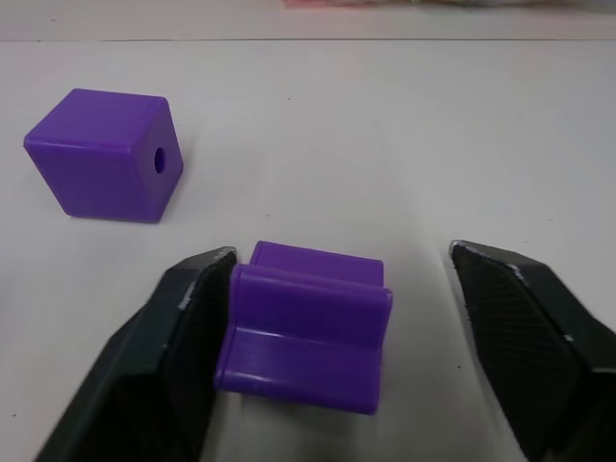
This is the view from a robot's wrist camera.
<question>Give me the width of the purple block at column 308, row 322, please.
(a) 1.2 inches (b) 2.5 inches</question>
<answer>(a) 1.2 inches</answer>
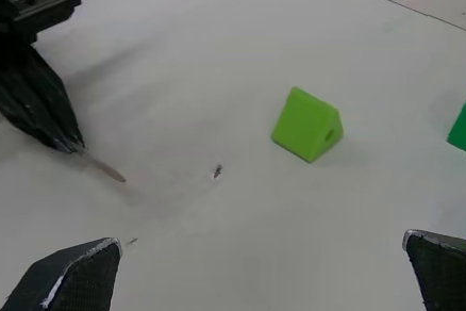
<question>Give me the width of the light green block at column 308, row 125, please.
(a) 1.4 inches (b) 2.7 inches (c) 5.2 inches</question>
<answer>(a) 1.4 inches</answer>
